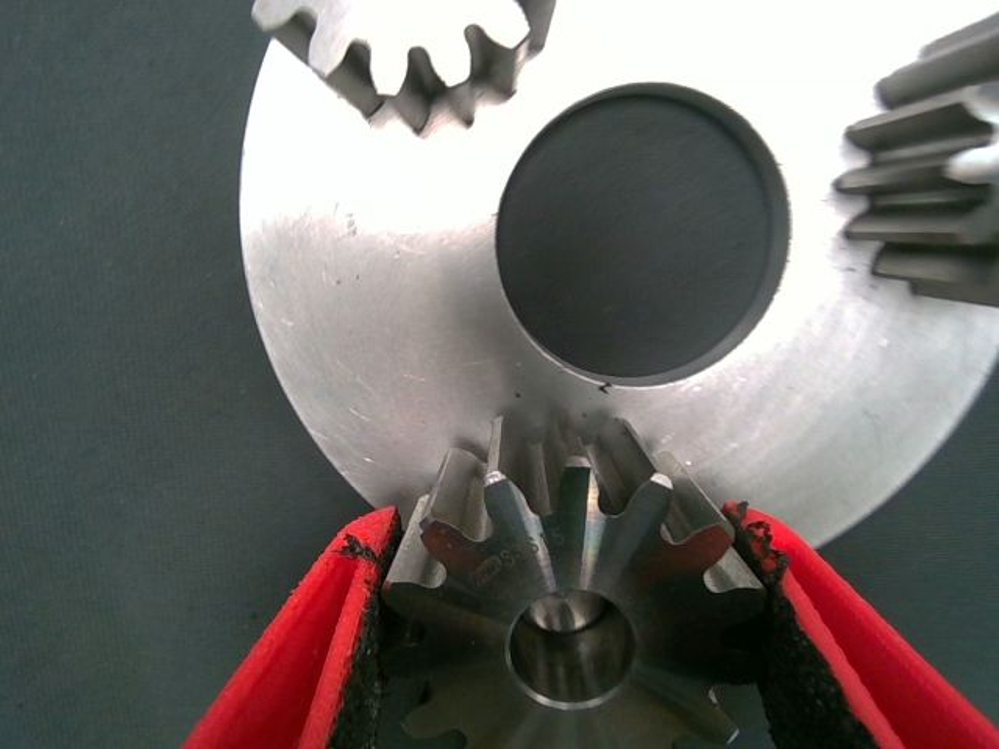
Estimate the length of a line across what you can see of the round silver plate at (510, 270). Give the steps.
Physical span ~ 10.9 cm
Edges: (245, 269), (868, 272)
Span in pixels = sqrt((868 - 245)**2 + (272 - 269)**2) = 623 px
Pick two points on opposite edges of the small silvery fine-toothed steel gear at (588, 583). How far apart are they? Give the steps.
Physical span ~ 4.7 cm
Edges: (386, 583), (759, 583)
Span in pixels = 759 - 386 = 373 px
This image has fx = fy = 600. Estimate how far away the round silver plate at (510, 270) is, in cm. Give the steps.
Depth = focal length * physical span / span in pixels = 600 * 10.9 / 623 = 10.5 cm
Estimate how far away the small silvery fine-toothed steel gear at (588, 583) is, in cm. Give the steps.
Depth = focal length * physical span / span in pixels = 600 * 4.7 / 373 = 7.6 cm
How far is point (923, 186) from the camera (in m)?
0.089
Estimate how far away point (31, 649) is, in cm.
12.7
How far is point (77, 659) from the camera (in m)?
0.128
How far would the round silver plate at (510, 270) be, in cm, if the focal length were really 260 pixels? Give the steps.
Depth = focal length * physical span / span in pixels = 260 * 10.9 / 623 = 4.5 cm
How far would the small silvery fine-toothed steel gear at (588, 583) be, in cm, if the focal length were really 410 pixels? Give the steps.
Depth = focal length * physical span / span in pixels = 410 * 4.7 / 373 = 5.2 cm
